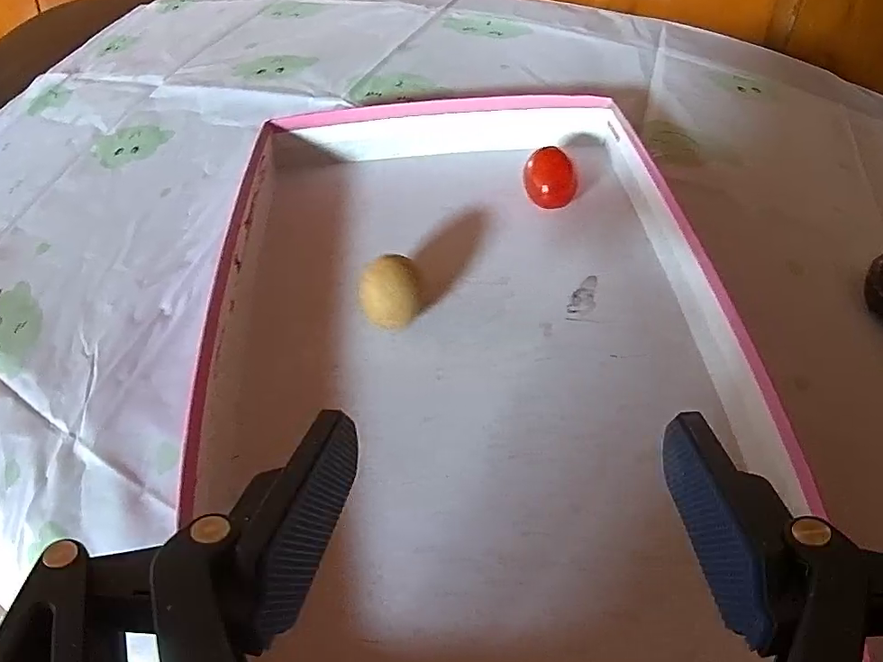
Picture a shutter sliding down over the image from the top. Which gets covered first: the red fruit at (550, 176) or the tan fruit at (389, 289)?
The red fruit
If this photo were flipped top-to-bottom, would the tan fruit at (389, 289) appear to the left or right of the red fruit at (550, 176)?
Left
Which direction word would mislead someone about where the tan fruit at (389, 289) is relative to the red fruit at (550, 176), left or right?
Right
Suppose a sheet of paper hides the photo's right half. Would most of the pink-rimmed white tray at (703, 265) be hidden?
Yes
